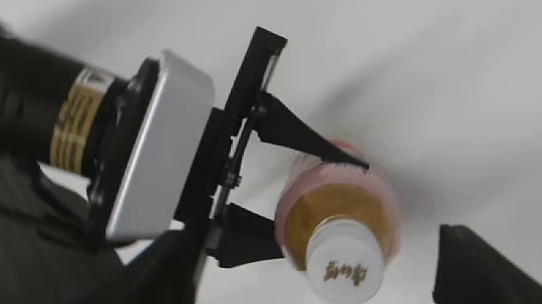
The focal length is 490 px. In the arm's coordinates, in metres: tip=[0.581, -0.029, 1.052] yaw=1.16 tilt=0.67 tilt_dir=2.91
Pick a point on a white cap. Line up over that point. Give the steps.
White cap: pixel (345, 264)
Where the gripper would land: (338, 269)
Gap right in the image ≈ 0.002 m
Gap up in the image ≈ 0.002 m
Image right, in the arm's axes = (cos(yaw), sin(yaw)) = (cos(1.16), sin(1.16)) = (0.399, 0.917)
Image up, in the arm's axes = (-sin(yaw), cos(yaw)) = (-0.917, 0.399)
Move = gap right × image right + gap up × image up = 0.002 × (0.399, 0.917) + 0.002 × (-0.917, 0.399) = (-0.001, 0.003) m
Target = tip + move = (0.581, -0.029) + (-0.001, 0.003) = (0.580, -0.026) m
Distance to move = √((-0.001)² + 0.003²) = 0.003 m
Lined up before the move (within 0.02 m)? 0.003 < 0.02, so yes
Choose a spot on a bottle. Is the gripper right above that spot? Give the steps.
Bottle: pixel (336, 220)
Where the gripper would land: (338, 269)
Gap right in the image ≈ -0.002 m
Gap up in the image ≈ 0.022 m
Image right, in the arm's axes = (cos(yaw), sin(yaw)) = (cos(1.16), sin(1.16)) = (0.399, 0.917)
Image up, in the arm's axes = (-sin(yaw), cos(yaw)) = (-0.917, 0.399)
Move = gap right × image right + gap up × image up = -0.002 × (0.399, 0.917) + 0.022 × (-0.917, 0.399) = (-0.021, 0.007) m
Target = tip + move = (0.581, -0.029) + (-0.021, 0.007) = (0.560, -0.022) m
Distance to move = √((-0.021)² + 0.007²) = 0.022 m
Lined up (within 0.02 m)? 0.022 ≥ 0.02, so no
